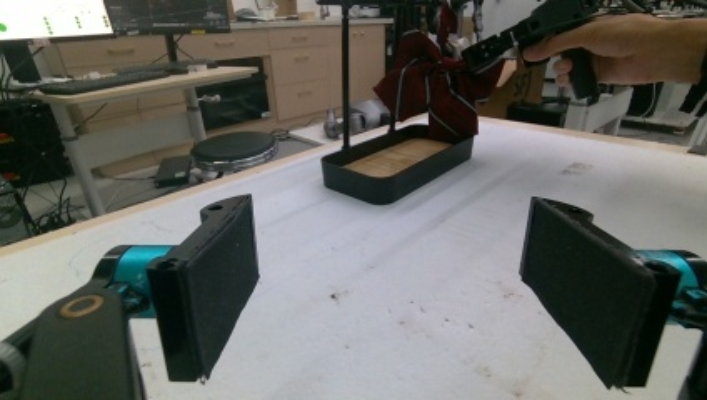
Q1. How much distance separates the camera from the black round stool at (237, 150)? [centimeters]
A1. 127.0 cm.

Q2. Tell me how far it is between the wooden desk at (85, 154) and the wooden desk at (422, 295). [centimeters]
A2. 178.0 cm.

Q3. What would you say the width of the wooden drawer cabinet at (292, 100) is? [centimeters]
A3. 23.8 cm.

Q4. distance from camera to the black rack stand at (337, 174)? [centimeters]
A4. 38.4 cm.

